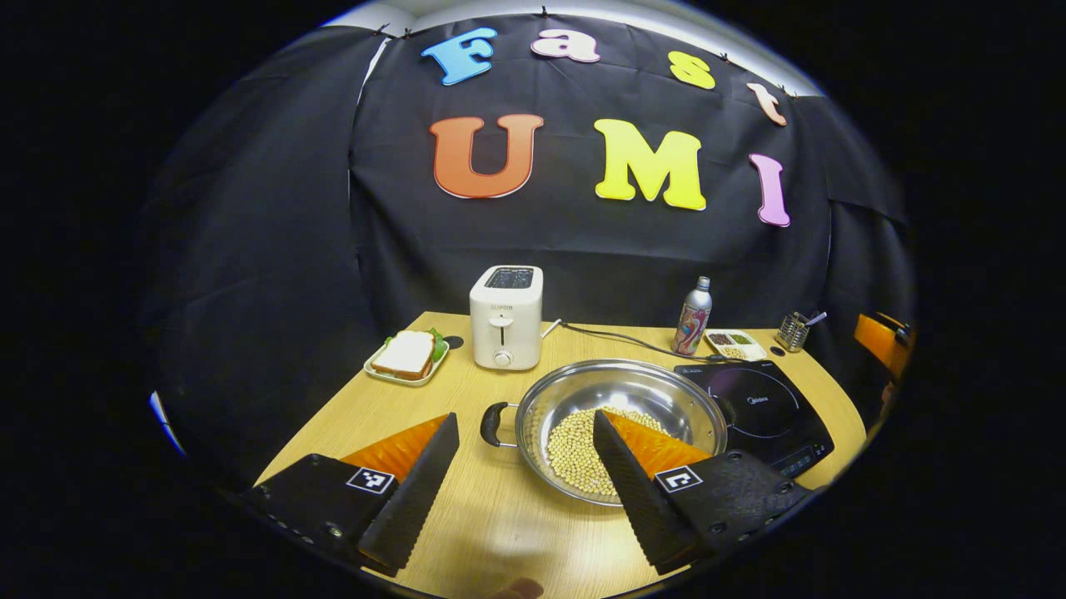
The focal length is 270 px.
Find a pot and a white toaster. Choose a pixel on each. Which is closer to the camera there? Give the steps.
Pot: at (594, 383), depth: about 35.9 cm
White toaster: at (505, 294), depth: about 41.7 cm
Depths: 35.9 < 41.7
Answer: pot
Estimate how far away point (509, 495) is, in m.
0.22
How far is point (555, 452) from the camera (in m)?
0.28
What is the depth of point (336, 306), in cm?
56.8
